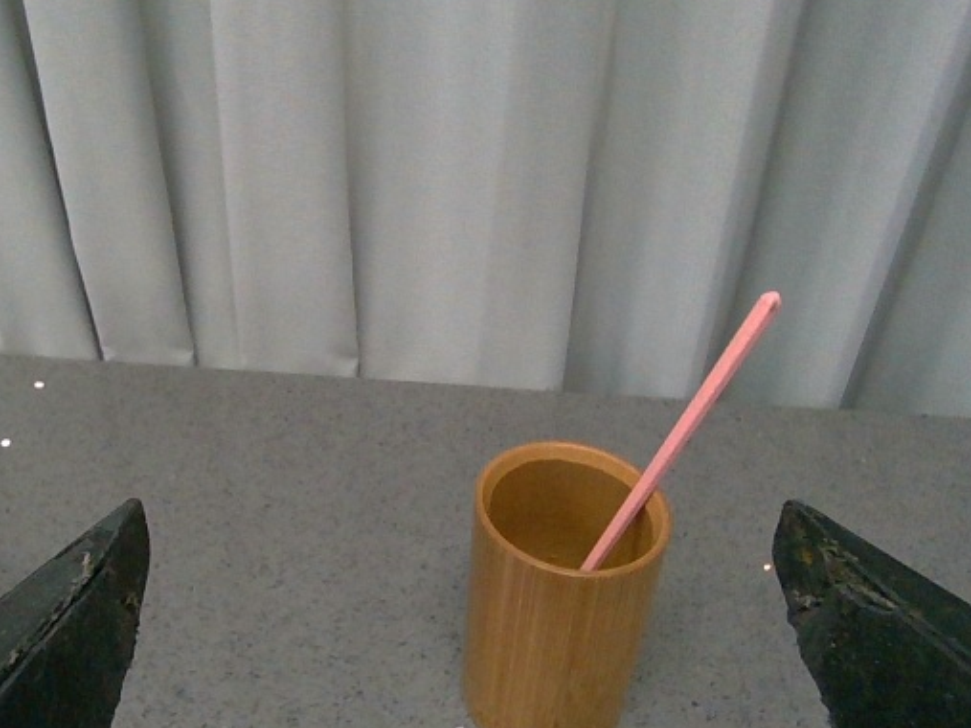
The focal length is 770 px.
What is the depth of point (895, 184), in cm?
51.9
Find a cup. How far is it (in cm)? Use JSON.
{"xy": [556, 631], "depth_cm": 31.1}
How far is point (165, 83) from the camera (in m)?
0.557
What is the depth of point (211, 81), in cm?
54.1
